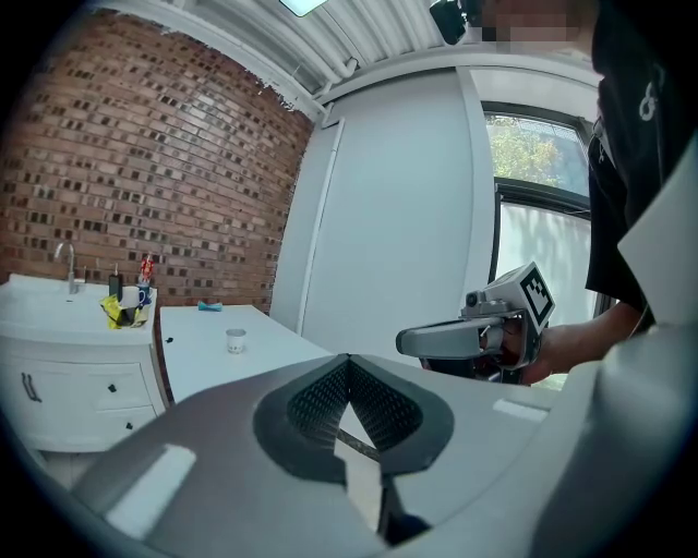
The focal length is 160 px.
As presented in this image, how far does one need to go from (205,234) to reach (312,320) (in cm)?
89.2

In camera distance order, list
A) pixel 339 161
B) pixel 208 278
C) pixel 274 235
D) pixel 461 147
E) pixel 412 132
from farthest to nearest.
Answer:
pixel 274 235
pixel 339 161
pixel 208 278
pixel 412 132
pixel 461 147

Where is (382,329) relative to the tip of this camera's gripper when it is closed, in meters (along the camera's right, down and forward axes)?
(0.159, 0.227, 0.705)

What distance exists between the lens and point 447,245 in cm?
68.2

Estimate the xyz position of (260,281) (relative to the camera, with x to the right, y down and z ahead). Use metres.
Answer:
(-0.714, 0.051, 1.218)

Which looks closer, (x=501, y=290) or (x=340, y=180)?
(x=501, y=290)

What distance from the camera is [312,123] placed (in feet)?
4.078

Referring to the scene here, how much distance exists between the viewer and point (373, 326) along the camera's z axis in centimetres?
84.3

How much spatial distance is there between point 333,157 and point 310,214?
1.529 feet

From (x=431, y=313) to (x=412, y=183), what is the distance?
0.670m

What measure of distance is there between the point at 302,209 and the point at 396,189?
2.415ft

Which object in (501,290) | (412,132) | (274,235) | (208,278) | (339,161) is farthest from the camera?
(274,235)

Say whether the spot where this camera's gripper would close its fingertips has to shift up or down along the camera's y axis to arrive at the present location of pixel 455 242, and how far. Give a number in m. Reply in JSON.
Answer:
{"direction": "up", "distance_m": 0.202}

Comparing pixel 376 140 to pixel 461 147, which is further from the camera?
pixel 376 140

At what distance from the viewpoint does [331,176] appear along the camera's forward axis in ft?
3.547

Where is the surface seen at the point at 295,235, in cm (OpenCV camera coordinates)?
(-42.7, -30.8, 123.1)

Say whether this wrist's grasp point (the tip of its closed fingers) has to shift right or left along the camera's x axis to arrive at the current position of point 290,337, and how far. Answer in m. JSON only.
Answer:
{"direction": "left", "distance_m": 0.313}

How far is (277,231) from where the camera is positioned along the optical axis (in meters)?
1.265

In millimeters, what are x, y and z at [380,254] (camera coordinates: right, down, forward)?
(160, -110, 855)

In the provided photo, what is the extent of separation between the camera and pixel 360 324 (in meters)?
0.883

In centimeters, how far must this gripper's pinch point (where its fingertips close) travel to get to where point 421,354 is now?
6.6

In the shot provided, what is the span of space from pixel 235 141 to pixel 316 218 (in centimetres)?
80.9

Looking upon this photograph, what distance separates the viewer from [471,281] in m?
0.574

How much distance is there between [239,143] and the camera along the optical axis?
2.687ft

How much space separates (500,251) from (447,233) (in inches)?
15.40

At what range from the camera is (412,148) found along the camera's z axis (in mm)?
783

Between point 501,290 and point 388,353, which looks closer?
point 501,290
